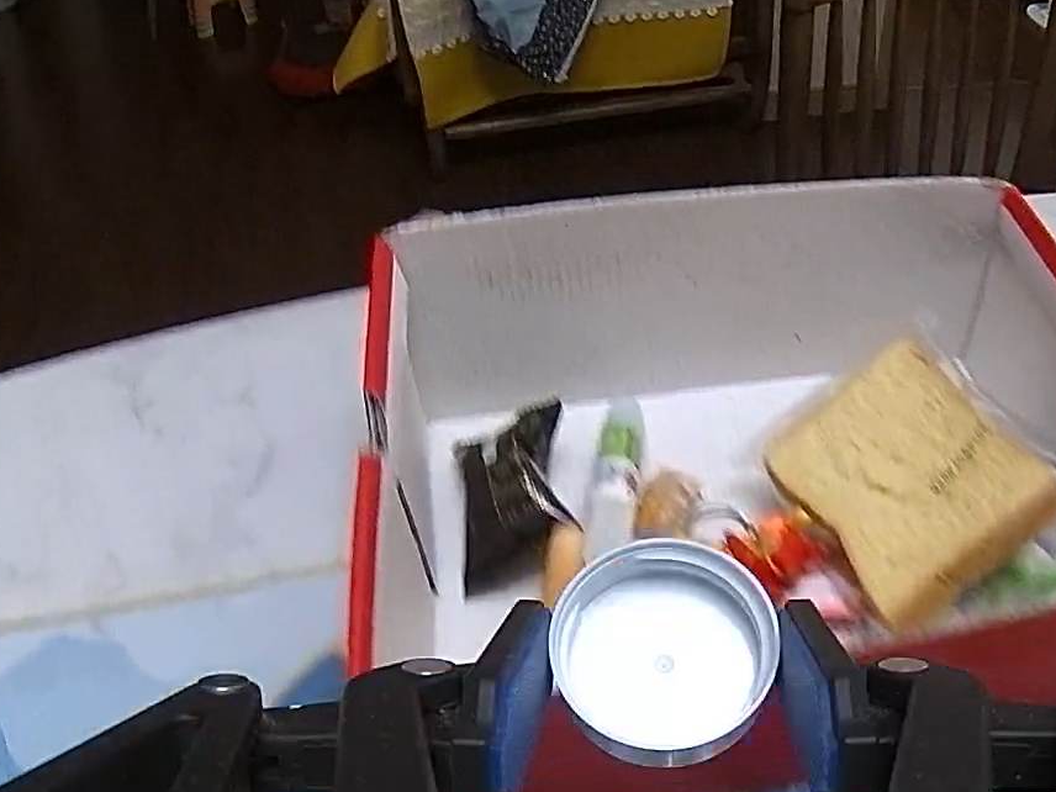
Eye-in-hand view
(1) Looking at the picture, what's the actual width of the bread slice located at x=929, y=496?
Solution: 0.070 m
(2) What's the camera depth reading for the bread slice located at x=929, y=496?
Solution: 0.322 m
